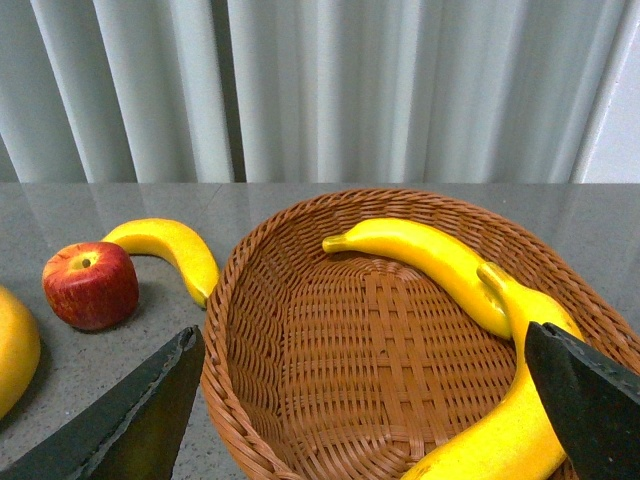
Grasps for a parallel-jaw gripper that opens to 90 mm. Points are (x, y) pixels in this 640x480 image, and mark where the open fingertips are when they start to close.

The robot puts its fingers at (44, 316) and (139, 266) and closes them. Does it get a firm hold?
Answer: Yes

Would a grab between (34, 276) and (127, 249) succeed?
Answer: No

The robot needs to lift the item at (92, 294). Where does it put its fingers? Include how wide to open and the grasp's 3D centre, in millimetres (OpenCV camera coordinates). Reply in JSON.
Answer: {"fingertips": [[34, 306], [148, 271]], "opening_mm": 88, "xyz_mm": [-192, 37, 336]}

